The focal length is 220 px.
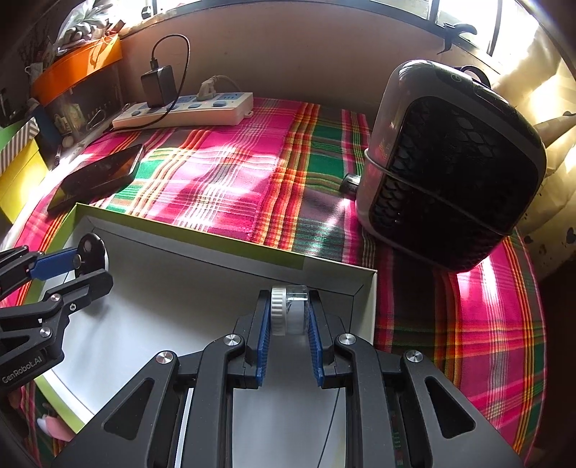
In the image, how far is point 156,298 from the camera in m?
0.125

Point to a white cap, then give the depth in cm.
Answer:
(288, 315), 9.8 cm

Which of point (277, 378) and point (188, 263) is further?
point (188, 263)

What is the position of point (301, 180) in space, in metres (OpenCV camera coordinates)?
(0.014, -0.055, 0.196)

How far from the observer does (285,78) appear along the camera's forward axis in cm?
32.5

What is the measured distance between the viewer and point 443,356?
0.360ft

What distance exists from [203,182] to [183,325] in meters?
0.127

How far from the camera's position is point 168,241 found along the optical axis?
132 mm

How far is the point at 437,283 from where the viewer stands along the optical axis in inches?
5.59

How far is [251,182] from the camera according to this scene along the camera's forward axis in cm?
19.2

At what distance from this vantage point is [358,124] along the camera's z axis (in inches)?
11.15

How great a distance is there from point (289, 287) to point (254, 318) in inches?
1.09

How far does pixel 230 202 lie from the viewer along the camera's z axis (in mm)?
176

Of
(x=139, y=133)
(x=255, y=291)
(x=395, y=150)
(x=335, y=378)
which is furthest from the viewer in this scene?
(x=139, y=133)

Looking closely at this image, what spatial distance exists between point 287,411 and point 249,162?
21.0cm

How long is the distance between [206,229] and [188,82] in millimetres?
404

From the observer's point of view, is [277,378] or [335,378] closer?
[335,378]

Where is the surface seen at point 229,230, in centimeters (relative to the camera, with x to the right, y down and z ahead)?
(-4.2, -0.8, 16.0)
